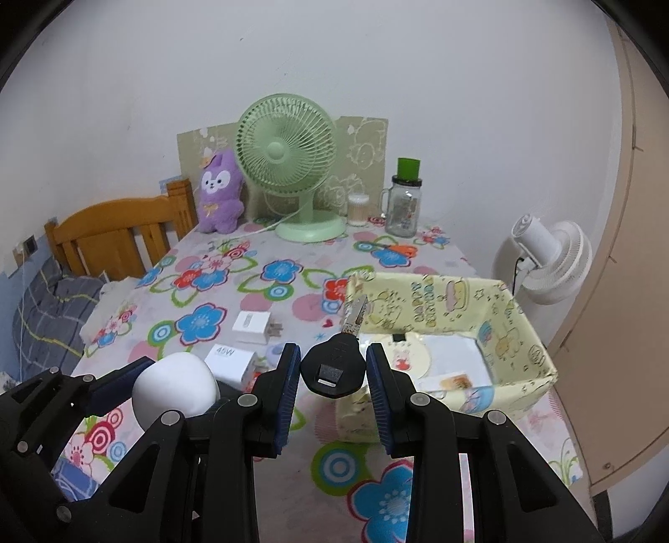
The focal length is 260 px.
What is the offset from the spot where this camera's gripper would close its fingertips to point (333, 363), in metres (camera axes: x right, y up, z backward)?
(-0.001, -0.002, 0.006)

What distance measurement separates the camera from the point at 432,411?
0.071 metres

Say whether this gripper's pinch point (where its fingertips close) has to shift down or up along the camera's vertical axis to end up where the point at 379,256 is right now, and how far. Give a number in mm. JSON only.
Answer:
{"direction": "up", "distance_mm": 97}

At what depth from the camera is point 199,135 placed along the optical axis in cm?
56.8

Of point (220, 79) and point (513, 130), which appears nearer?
point (220, 79)

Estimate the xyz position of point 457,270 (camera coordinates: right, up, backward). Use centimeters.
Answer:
(25.2, 3.2, -47.9)

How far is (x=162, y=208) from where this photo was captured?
64.4cm

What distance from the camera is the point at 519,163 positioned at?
0.579 m

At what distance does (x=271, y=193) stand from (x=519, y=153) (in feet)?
2.422

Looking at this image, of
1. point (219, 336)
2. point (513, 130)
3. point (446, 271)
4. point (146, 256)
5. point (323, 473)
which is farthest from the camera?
point (146, 256)

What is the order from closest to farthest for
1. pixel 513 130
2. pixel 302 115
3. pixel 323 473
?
pixel 323 473, pixel 302 115, pixel 513 130

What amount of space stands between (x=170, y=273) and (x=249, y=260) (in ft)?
0.590

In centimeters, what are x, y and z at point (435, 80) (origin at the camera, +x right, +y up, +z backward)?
(27.2, 54.2, -47.8)

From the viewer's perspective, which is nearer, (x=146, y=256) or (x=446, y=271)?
(x=446, y=271)

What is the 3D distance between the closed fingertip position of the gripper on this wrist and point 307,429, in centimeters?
15.0

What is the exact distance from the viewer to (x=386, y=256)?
519mm

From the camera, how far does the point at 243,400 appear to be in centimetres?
7.8

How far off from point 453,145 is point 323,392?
727mm

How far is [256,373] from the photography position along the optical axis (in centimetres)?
28.7

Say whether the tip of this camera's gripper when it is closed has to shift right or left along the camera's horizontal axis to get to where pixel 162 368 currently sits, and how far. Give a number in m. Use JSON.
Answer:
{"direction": "left", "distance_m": 0.092}

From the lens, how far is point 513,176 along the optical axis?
1.990 feet

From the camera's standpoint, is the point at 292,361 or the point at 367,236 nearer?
the point at 292,361

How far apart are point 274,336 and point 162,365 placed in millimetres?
227

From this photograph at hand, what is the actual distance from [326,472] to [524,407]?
0.194 m

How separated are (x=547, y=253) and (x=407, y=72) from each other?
0.630m

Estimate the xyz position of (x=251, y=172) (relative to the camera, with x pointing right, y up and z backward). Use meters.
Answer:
(-0.165, 0.233, -0.475)

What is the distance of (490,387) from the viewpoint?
0.517 feet
